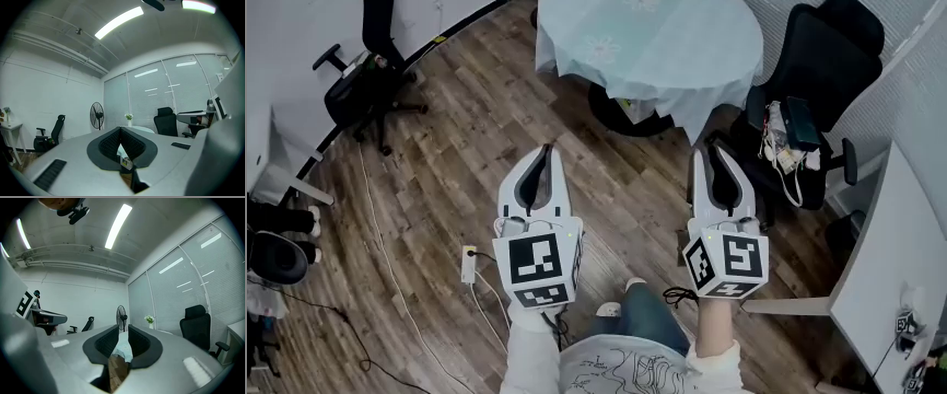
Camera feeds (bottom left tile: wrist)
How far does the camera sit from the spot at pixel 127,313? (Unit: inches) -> 90.0 inches
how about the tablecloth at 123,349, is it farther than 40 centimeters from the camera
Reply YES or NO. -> YES
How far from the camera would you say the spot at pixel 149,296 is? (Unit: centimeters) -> 150.7 centimeters
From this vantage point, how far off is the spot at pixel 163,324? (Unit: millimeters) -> 1046 millimeters
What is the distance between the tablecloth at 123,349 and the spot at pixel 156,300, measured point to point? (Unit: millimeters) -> 1245 millimeters
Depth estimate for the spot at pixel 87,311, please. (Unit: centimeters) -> 183.2 centimeters
